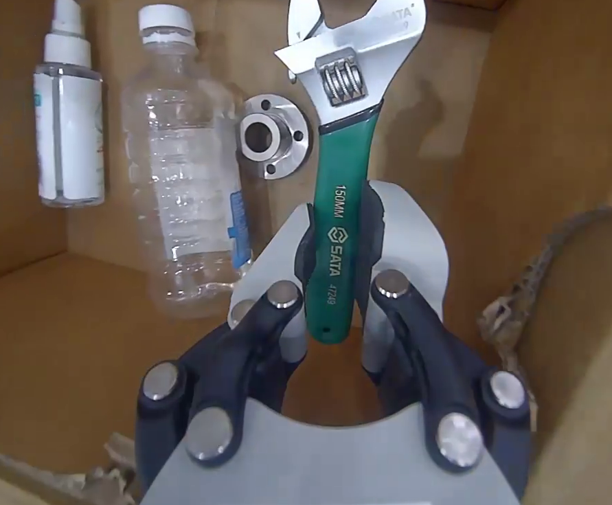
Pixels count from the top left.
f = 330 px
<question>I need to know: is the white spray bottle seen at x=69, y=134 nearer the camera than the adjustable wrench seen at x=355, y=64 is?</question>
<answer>No.</answer>
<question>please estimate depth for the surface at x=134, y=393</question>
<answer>17.3 cm.</answer>
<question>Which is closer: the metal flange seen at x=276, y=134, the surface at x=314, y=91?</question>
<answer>The surface at x=314, y=91.</answer>
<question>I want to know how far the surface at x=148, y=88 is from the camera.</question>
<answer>18.5 cm.</answer>
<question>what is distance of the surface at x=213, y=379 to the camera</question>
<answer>7.1 cm.</answer>
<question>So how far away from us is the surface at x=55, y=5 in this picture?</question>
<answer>20.5 cm.</answer>
